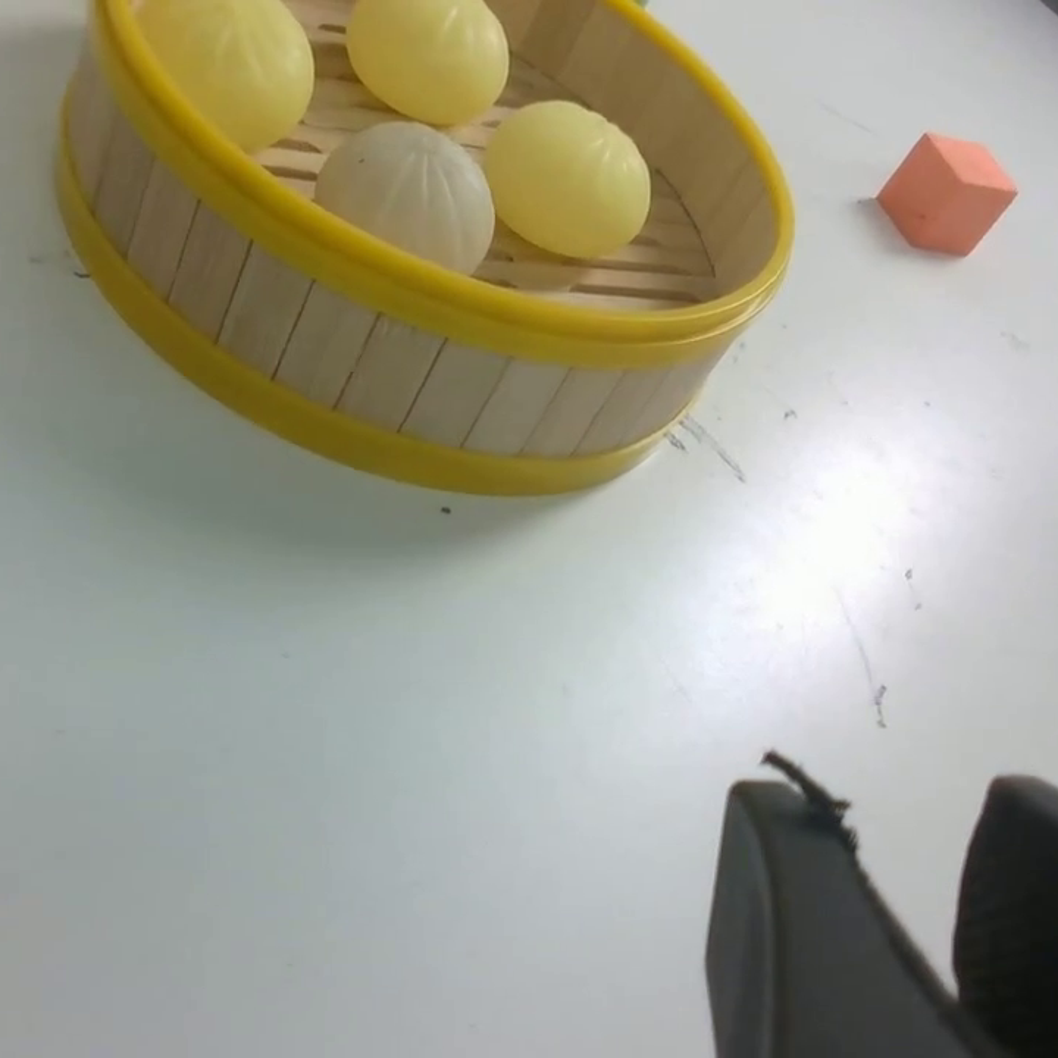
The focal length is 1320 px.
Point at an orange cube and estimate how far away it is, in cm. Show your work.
Pixel: (949, 193)
Edges: (910, 241), (984, 146)
Span in pixels = √((984 - 910)² + (241 - 146)²) = 120 px
Actual span ≈ 5.1 cm
Distance = focal length × actual span / span in pixels = 1320 × 5.1 / 120 = 56.1 cm
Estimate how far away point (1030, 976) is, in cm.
10.2
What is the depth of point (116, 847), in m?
0.273
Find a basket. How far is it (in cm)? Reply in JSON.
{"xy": [498, 379], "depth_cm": 35.0}
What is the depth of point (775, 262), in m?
0.405
